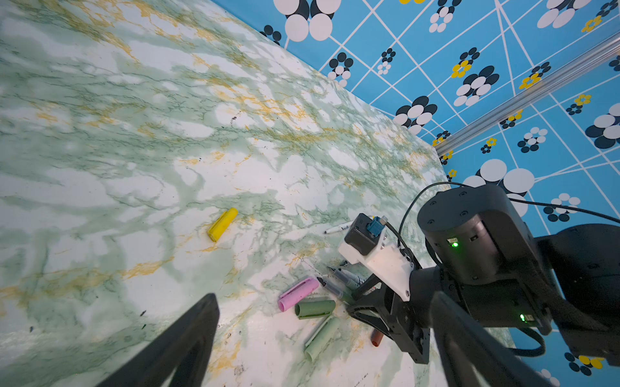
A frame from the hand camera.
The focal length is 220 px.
The yellow cap sits 7 inches from the gripper's fingertips.
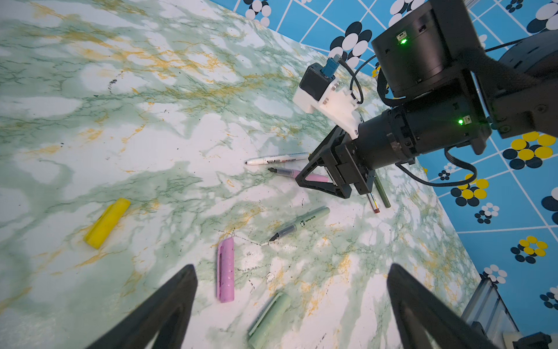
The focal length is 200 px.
The pink cap sits 5 inches from the gripper's fingertips.
